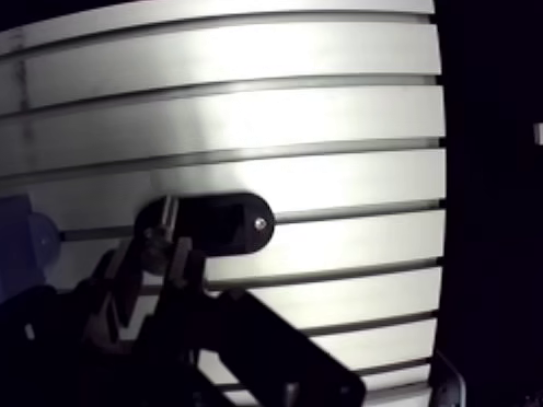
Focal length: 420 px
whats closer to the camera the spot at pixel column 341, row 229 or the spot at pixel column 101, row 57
the spot at pixel column 101, row 57
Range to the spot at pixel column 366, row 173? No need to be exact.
about 316 mm
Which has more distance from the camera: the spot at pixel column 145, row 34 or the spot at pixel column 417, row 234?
the spot at pixel column 417, row 234
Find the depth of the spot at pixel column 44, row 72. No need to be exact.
about 276 mm
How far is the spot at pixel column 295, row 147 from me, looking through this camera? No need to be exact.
about 314 mm
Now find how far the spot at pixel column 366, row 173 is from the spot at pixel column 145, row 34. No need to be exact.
about 197 mm
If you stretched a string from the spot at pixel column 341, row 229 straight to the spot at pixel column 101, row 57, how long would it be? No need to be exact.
about 224 mm
